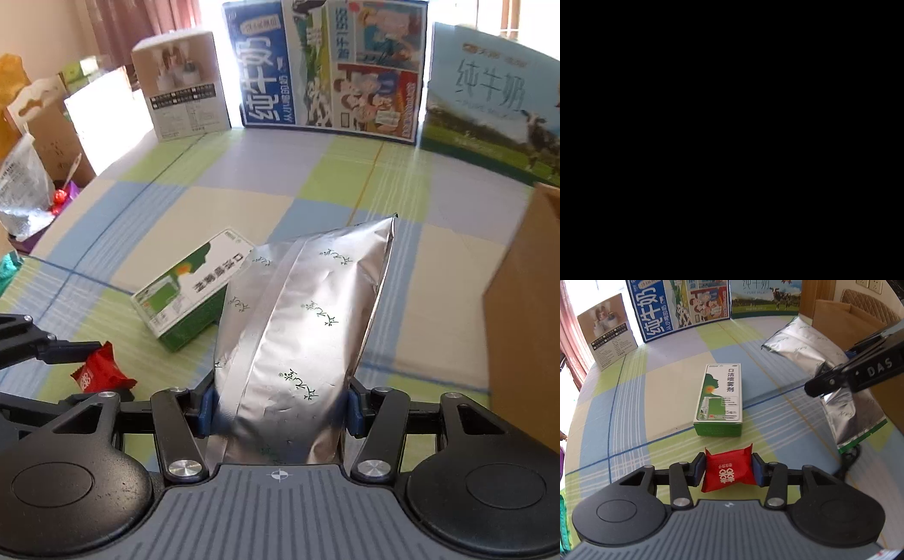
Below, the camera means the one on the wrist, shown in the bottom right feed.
What is the Euclidean distance between the small red candy packet seen at (730, 470) and the surface at (644, 342), in m? Just the number.
0.432
What is the Euclidean distance between the silver foil bag seen at (818, 351) and the checked tablecloth seen at (667, 383), in m? Just the number.
0.237
What is the Euclidean distance between the surface at (719, 378) and the surface at (774, 448), in m? Just the number.
0.118
What is the Euclidean distance between the surface at (787, 293) and the surface at (631, 461), in m? Just the number.
0.622
What is the Euclidean distance between the surface at (797, 340) and the surface at (677, 303), in m? Just the number.
0.363
Would you say the checked tablecloth seen at (667, 383) is behind the silver foil bag seen at (818, 351), depth-wise, from the camera's view? Answer yes or no.
yes
For this photo, is the surface at (677, 303) or the small red candy packet seen at (730, 470) closer to the camera?
small red candy packet seen at (730, 470)
